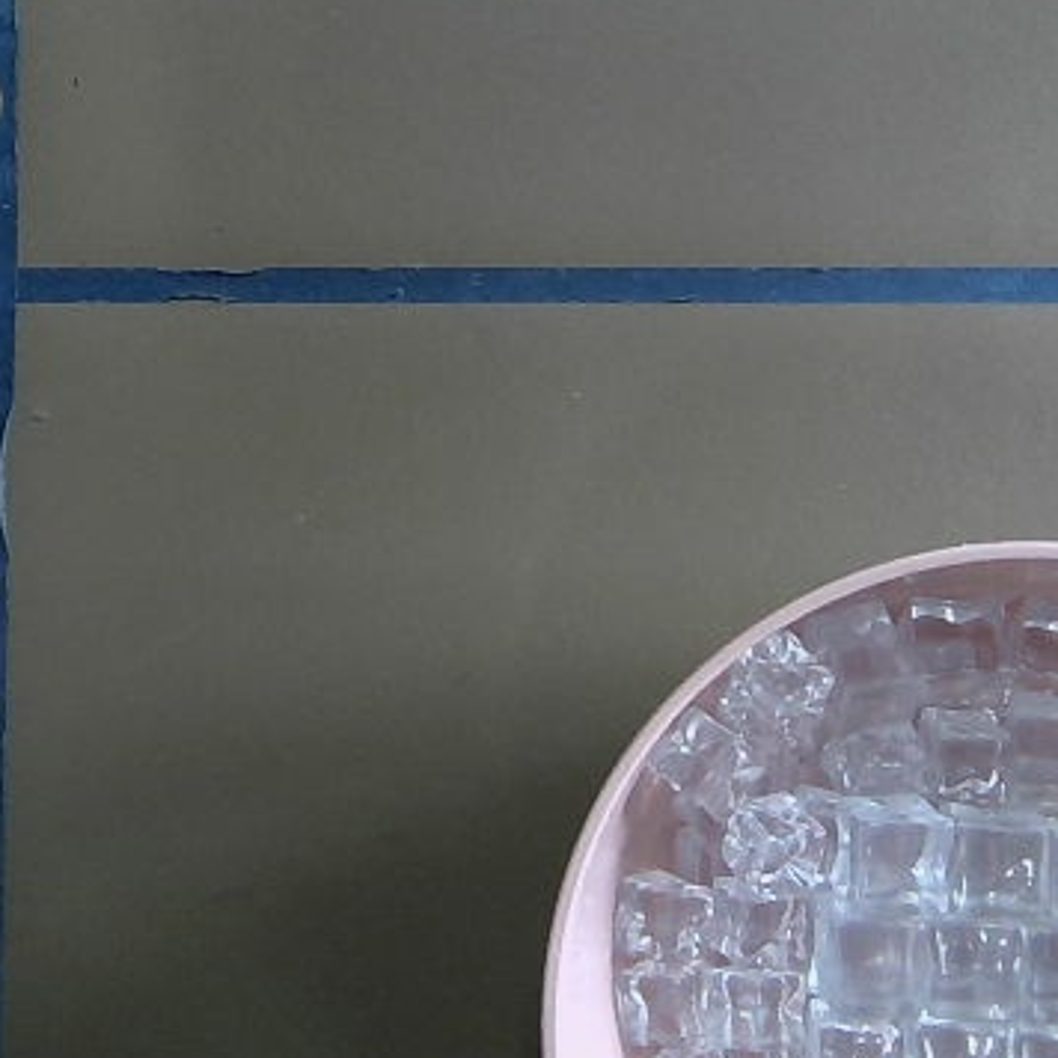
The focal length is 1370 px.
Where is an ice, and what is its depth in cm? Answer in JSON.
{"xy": [661, 907], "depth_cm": 33.5}
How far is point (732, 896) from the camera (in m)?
0.331
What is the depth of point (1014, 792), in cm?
32.8
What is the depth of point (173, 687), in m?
0.389
